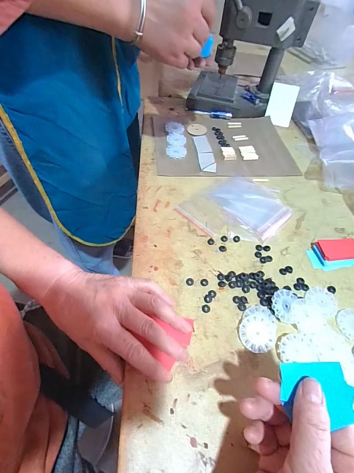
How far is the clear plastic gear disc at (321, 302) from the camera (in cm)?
31.6
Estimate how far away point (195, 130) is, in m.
0.532
